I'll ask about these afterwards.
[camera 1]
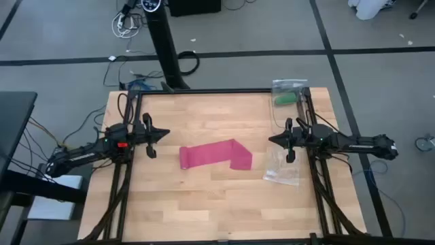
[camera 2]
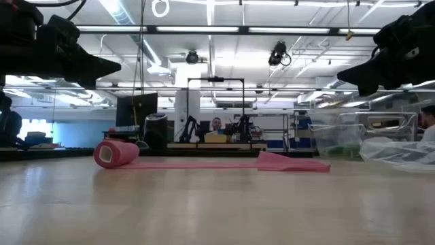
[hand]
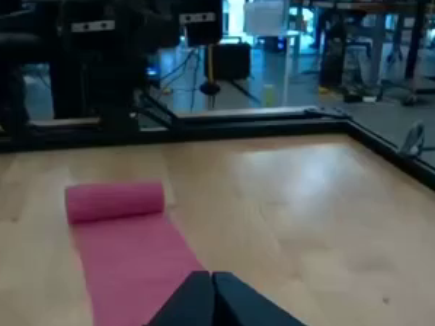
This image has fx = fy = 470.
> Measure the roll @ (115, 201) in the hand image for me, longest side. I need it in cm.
10 cm.
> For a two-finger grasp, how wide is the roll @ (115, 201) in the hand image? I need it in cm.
4 cm.
